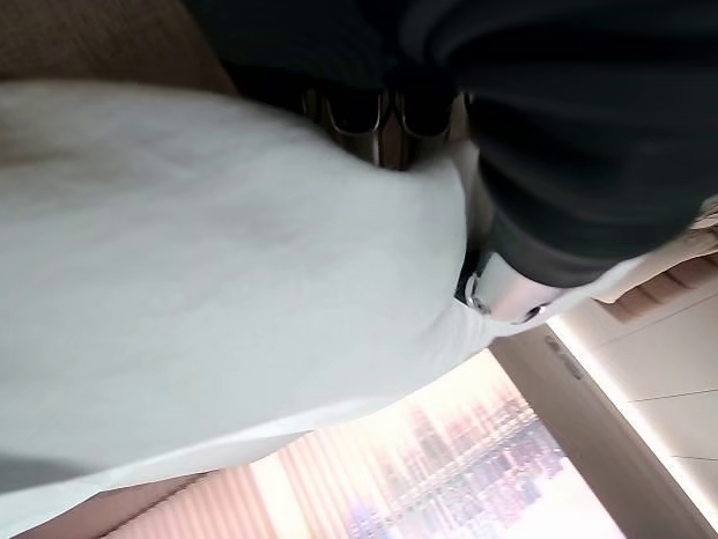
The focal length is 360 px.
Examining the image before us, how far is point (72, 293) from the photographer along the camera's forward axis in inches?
2.94

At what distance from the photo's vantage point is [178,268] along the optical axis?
0.269 feet

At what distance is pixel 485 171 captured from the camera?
0.291ft

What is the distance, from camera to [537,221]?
0.276 feet

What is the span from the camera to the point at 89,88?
0.077 meters

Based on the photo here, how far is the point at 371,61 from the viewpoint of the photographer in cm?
8.9

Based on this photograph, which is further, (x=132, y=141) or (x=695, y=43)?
(x=132, y=141)

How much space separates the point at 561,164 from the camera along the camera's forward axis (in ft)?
0.229

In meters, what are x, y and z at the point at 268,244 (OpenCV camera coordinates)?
(-0.022, -0.006, 0.089)

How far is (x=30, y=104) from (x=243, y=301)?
5.6 centimetres

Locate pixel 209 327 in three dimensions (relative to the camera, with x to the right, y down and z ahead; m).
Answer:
(-0.035, 0.014, 0.086)

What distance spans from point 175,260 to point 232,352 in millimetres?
25

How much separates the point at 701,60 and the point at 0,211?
4.60 inches

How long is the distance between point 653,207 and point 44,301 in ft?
0.398

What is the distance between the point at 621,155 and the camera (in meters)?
0.063

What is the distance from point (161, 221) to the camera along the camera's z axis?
8.0cm

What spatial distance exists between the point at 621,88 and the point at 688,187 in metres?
0.028

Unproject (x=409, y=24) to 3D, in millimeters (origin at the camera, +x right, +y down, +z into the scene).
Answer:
(9, -45, 70)

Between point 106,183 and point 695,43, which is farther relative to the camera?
point 106,183

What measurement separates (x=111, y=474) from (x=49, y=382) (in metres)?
0.032

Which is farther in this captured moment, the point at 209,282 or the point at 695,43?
the point at 209,282
